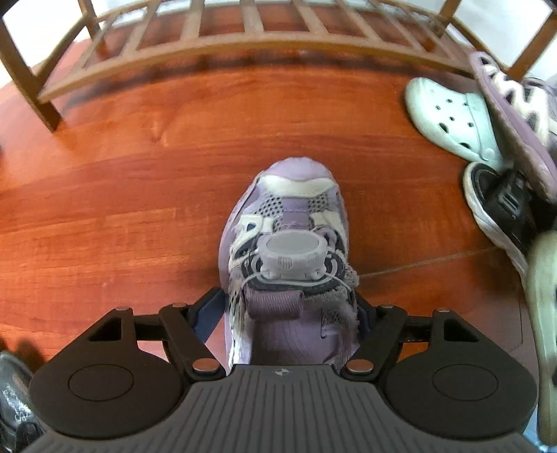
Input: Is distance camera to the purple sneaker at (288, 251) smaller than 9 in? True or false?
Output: true
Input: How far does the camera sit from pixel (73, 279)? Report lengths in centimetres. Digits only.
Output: 16.4
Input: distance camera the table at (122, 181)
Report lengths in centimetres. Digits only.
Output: 19.8
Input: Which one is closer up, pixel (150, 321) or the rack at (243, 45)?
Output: pixel (150, 321)
